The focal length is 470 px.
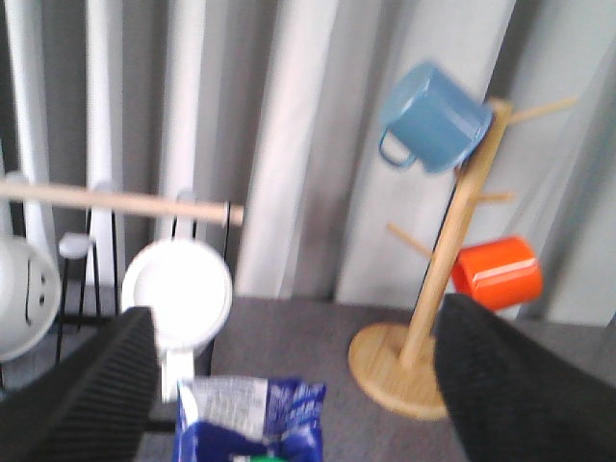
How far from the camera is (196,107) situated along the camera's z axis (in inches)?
19.50

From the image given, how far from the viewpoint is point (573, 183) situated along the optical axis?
0.553m

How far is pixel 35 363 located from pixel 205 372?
0.155 m

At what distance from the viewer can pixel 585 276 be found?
64.4 centimetres

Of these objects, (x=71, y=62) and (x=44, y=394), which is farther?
(x=71, y=62)

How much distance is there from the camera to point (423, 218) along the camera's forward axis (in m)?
0.575

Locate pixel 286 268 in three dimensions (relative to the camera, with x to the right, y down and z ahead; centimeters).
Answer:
(-2.8, 7.3, 58.8)

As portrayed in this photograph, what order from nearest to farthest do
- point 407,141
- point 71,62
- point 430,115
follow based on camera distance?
point 430,115, point 407,141, point 71,62

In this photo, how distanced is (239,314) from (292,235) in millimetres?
113

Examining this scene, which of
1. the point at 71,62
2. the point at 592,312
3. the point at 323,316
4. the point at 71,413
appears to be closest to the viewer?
the point at 71,413

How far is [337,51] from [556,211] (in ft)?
1.066

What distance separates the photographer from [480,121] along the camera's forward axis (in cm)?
38.2

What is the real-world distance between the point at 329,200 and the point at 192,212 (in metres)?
0.216

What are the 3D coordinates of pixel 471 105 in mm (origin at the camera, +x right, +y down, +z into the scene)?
(131, -84, 381)

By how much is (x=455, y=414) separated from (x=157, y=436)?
0.374 meters

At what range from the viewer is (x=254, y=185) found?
1.768ft

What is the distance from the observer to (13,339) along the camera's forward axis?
348 millimetres

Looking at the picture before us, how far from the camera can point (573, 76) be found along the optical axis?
51.5 cm

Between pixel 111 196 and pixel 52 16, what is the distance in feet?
0.687

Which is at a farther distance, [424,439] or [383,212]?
[383,212]

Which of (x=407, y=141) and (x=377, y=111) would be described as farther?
(x=377, y=111)

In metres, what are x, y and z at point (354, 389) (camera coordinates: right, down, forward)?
(0.047, 0.185, 0.487)

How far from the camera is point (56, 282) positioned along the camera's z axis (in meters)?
0.416
